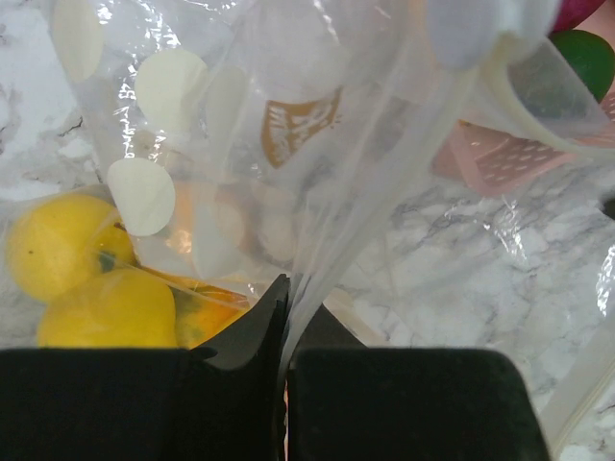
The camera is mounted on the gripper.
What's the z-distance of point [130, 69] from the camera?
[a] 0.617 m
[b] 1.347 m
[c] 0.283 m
c
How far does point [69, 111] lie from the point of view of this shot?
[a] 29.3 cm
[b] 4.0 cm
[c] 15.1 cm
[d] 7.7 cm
a
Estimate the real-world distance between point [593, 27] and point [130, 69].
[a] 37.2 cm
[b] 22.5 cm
a
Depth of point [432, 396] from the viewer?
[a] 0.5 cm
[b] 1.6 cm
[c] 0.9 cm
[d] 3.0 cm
d
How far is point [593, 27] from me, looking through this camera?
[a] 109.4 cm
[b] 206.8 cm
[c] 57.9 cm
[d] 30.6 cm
d
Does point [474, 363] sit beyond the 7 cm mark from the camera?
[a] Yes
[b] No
b
